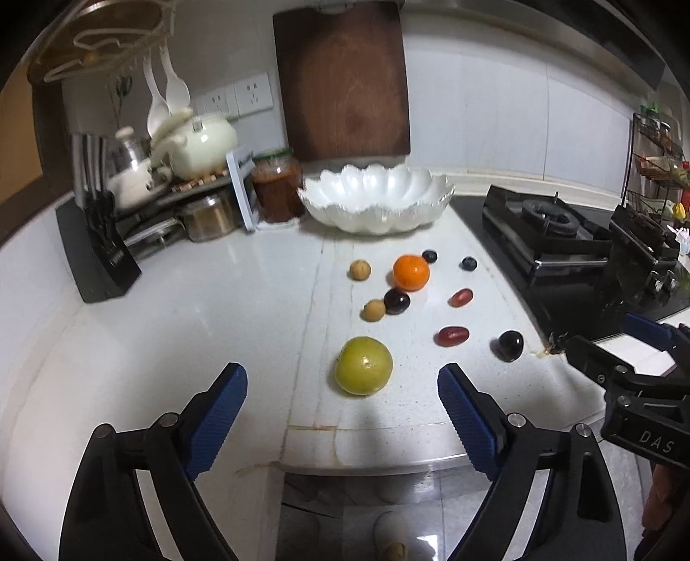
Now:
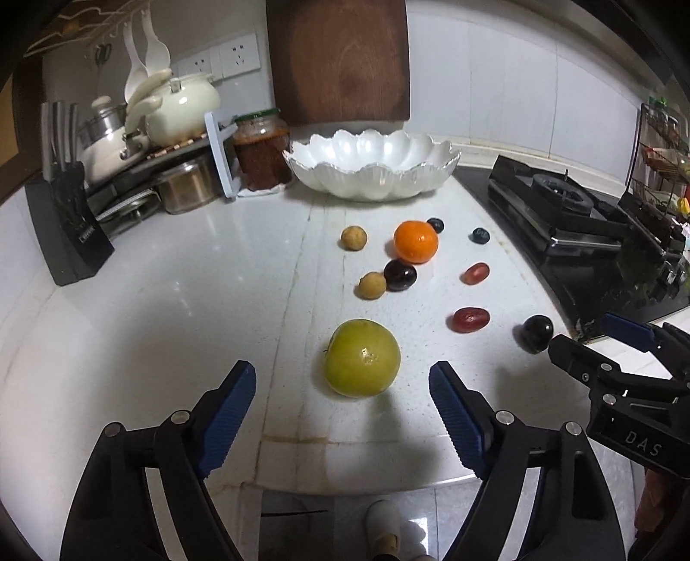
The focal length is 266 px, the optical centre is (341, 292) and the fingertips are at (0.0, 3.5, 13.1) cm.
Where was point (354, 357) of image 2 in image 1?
[358, 364]
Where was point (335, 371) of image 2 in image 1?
[344, 375]
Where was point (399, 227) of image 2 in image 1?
[397, 261]
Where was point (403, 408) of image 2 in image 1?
[396, 404]
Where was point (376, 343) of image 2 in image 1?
[374, 353]
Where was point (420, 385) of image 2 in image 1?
[410, 387]
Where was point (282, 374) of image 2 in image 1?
[303, 379]
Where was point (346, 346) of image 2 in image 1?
[352, 356]
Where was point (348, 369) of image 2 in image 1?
[353, 374]
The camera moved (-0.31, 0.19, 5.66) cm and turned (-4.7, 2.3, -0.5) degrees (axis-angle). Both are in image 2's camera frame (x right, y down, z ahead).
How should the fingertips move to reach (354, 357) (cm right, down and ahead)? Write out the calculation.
Match in image 1: (358, 364)
Lens distortion: too large to triangulate
Depth by eye ~ 13.9 cm
Right of the camera = (x - centre x) * depth / focal length = (354 - 341) * 13.9 / 266 = 0.7 cm
Down from the camera = (y - centre y) * depth / focal length = (357 - 292) * 13.9 / 266 = 3.4 cm
From the fingertips = (right, down, depth) - fingertips = (0.7, 3.4, 13.9) - (0.0, 3.5, 13.1) = (0.7, -0.1, 0.8) cm
Between the fingers? maybe
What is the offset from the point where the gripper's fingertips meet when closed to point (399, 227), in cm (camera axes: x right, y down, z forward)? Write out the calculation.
Match in image 1: (397, 261)
Lens distortion: too large to triangulate
Depth by eye ~ 25.1 cm
Right of the camera ~ 5.7 cm
Down from the camera ~ -6.4 cm
From the fingertips = (right, down, depth) - fingertips = (5.7, -6.4, 25.1) - (0.0, 3.5, 13.1) = (5.7, -9.9, 12.0) cm
Between the fingers? no
